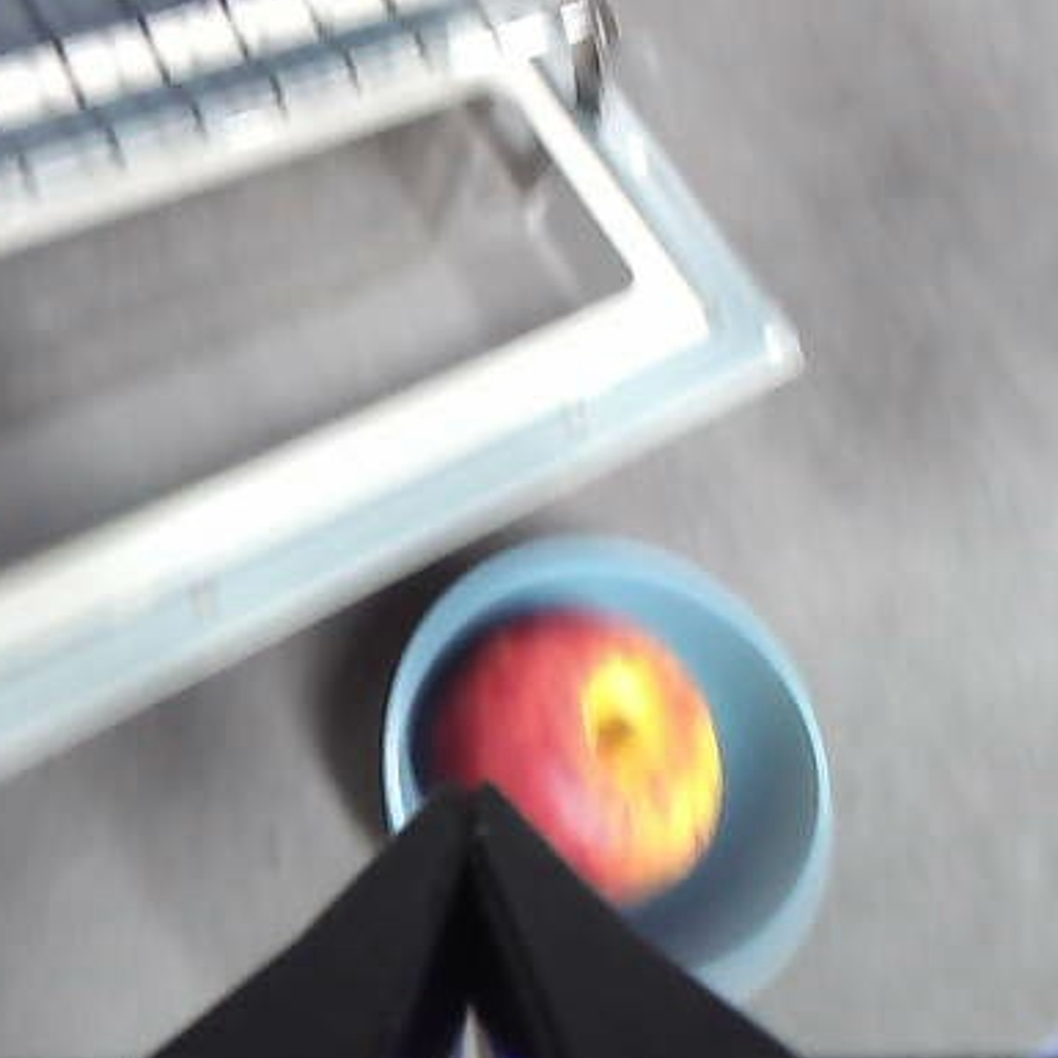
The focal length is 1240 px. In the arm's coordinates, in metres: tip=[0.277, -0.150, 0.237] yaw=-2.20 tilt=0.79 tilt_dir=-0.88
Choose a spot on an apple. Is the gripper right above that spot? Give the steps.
Apple: at (570, 710)
Going straight down, the gripper lands at: (259, 1019)
Gap right in the picture ≈ 0.066 m
Gap up in the picture ≈ 0.068 m
Picture right, in the arm's axes = (cos(yaw), sin(yaw)) = (cos(-2.20), sin(-2.20)) = (-0.589, -0.808)
Picture up, in the arm's axes = (-sin(yaw), cos(yaw)) = (0.808, -0.589)
Move = gap right × picture right + gap up × picture up = 0.066 × (-0.589, -0.808) + 0.068 × (0.808, -0.589) = (0.016, -0.093) m
Target = tip + move = (0.277, -0.150) + (0.016, -0.093) = (0.293, -0.243) m
Distance to move = √(0.016² + (-0.093)²) = 0.094 m
Lined up (within 0.02 m)? 0.094 ≥ 0.02, so no
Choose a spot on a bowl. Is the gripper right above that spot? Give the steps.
Bowl: at (740, 908)
Going straight down, the gripper lands at: (259, 1019)
Gap right in the picture ≈ 0.118 m
Gap up in the picture ≈ 0.025 m
Picture right, in the arm's axes = (cos(yaw), sin(yaw)) = (cos(-2.20), sin(-2.20)) = (-0.589, -0.808)
Picture up, in the arm's axes = (-sin(yaw), cos(yaw)) = (0.808, -0.589)
Move = gap right × picture right + gap up × picture up = 0.118 × (-0.589, -0.808) + 0.025 × (0.808, -0.589) = (-0.049, -0.110) m
Target = tip + move = (0.277, -0.150) + (-0.049, -0.110) = (0.228, -0.260) m
Distance to move = √((-0.049)² + (-0.110)²) = 0.120 m
Lined up (within 0.02 m)? 0.120 ≥ 0.02, so no
